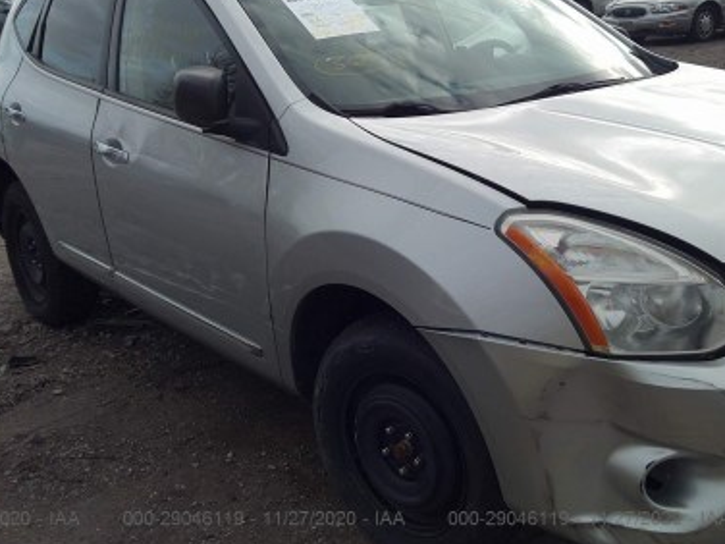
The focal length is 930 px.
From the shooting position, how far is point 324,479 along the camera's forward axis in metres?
3.17

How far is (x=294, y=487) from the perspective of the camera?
3.14 m

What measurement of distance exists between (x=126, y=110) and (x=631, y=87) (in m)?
1.78

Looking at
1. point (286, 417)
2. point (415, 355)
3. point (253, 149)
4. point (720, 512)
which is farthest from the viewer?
point (286, 417)

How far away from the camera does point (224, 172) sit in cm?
290

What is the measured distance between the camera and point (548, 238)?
208cm

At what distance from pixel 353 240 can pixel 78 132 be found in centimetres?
176

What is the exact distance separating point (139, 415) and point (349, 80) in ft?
5.59

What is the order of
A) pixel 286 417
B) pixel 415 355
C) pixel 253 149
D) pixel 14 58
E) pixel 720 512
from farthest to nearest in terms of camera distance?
pixel 14 58
pixel 286 417
pixel 253 149
pixel 415 355
pixel 720 512

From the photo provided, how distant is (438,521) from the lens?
2.48m

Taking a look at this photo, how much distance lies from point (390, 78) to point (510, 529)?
1388mm

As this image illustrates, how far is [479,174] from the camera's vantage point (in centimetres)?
224

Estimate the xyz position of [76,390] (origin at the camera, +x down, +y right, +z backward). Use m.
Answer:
(0.51, -1.22, -4.09)

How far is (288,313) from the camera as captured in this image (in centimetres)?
274

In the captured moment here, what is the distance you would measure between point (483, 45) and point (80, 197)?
1.71 m

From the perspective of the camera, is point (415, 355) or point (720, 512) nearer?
point (720, 512)

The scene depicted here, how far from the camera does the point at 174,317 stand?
11.2 ft

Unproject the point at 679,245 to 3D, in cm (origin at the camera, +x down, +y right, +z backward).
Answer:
(-6, 69, -200)

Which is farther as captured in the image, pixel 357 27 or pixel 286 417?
pixel 286 417

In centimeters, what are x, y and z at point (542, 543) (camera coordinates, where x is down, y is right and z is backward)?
(79, 53, -269)

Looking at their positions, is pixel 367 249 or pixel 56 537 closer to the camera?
pixel 367 249

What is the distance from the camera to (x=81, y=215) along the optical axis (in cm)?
384

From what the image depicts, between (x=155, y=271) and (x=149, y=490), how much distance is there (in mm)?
765
